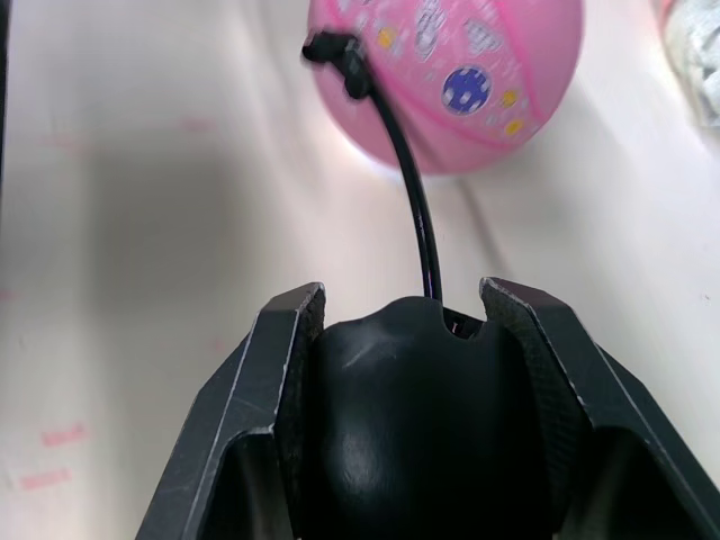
What's the depth of the surface at (496, 44) in this frame (meters)? Reply in plain English.
=> The surface at (496, 44) sits 0.228 metres from the camera.
What's the depth of the surface at (279, 414) in this frame (meters)? Reply in plain English.
=> The surface at (279, 414) sits 0.062 metres from the camera.
What's the depth of the surface at (3, 475) in this frame (meters)? Reply in plain English.
=> The surface at (3, 475) sits 0.246 metres from the camera.
What's the depth of the surface at (196, 421) in this frame (meters)? Reply in plain English.
=> The surface at (196, 421) sits 0.060 metres from the camera.
